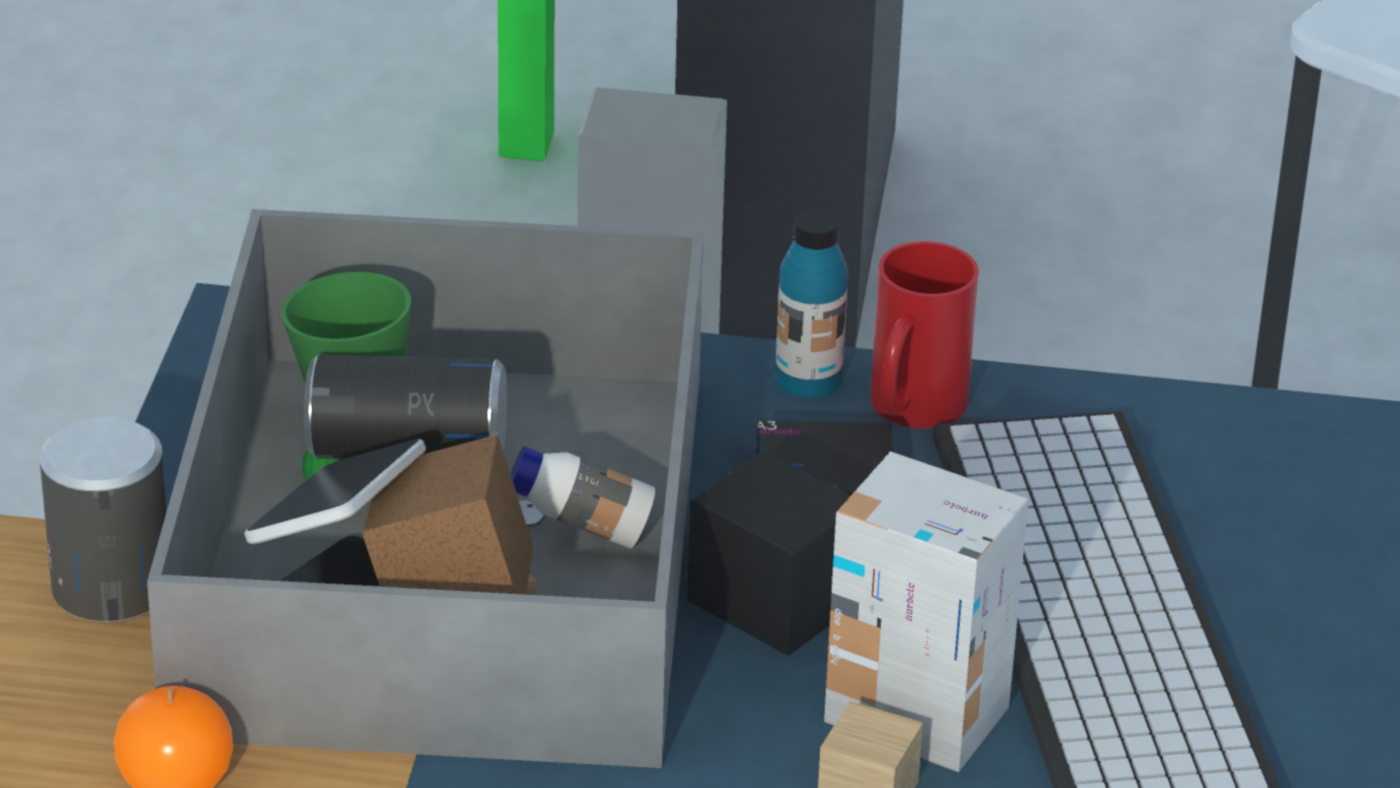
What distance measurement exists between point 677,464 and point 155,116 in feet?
7.569

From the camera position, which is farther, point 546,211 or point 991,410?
point 546,211

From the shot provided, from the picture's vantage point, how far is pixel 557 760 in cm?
227.0

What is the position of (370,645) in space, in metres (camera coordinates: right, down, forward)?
(-0.192, 0.146, 2.227)

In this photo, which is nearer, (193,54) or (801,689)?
(801,689)

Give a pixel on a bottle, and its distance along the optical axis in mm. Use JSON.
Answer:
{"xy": [812, 308], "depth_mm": 2542}

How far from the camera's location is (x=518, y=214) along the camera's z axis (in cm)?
435.0

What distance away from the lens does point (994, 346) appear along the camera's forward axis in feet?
13.644

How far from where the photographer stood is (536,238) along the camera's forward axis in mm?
2527

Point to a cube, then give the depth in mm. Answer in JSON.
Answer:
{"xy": [871, 750], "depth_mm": 2218}

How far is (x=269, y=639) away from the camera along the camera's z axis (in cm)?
222.9

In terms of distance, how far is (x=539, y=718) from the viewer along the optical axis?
88.66 inches

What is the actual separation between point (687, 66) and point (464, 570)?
177.8 cm

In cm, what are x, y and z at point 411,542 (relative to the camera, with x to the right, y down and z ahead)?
(-16.9, 8.7, 224.0)

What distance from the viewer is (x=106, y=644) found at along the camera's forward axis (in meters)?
2.349

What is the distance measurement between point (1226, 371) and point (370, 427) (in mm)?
1899

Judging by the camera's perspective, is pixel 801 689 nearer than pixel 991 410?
Yes

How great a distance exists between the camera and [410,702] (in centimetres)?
225.0

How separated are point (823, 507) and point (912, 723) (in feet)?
0.568
